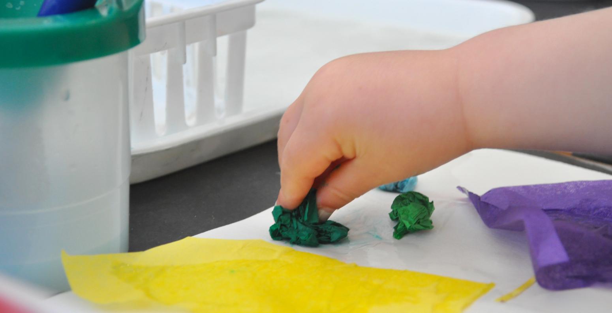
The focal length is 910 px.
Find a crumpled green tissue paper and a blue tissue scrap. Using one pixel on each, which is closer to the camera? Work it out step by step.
Crumpled green tissue paper: at (305, 225), depth ≈ 36.1 cm
Blue tissue scrap: at (400, 185), depth ≈ 40.4 cm
Compare the depths: 36.1 < 40.4
Closer to the camera: crumpled green tissue paper
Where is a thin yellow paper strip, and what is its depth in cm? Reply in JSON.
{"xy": [516, 290], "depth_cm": 33.1}
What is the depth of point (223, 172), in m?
0.425
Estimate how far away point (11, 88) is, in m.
0.287
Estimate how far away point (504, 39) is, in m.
0.333
